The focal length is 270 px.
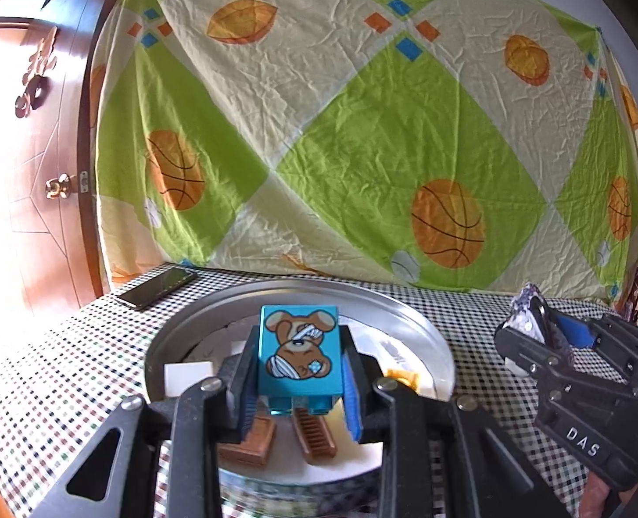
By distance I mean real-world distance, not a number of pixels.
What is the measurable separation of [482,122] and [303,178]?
338 mm

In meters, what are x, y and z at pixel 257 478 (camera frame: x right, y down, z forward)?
(-0.040, 0.156, 0.139)

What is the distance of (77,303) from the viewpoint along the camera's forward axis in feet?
1.786

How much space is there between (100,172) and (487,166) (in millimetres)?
772

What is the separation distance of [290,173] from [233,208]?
4.92 inches

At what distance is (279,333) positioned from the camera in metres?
0.100

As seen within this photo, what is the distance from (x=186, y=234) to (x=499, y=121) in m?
0.624

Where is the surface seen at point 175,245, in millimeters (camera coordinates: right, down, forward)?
(-292, -29, 490)

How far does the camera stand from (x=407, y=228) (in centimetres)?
44.3

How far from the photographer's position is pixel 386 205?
0.430 m

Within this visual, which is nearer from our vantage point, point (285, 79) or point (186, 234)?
point (285, 79)

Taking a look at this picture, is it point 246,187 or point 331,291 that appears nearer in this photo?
point 331,291

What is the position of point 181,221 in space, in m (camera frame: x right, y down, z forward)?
(-0.261, -0.074, 0.460)

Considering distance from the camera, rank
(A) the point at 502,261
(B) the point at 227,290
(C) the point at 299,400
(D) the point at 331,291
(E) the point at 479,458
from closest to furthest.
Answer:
(E) the point at 479,458 < (C) the point at 299,400 < (B) the point at 227,290 < (D) the point at 331,291 < (A) the point at 502,261

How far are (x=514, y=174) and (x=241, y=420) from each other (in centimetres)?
53.4

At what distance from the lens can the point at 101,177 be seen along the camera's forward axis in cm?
42.4

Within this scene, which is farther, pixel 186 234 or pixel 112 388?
pixel 186 234

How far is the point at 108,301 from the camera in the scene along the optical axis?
0.349 metres

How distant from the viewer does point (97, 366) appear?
8.33 inches

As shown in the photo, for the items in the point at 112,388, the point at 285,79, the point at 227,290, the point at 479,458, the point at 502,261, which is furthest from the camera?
the point at 502,261

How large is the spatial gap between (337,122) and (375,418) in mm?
421

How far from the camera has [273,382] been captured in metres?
0.089

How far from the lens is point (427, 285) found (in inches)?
19.29
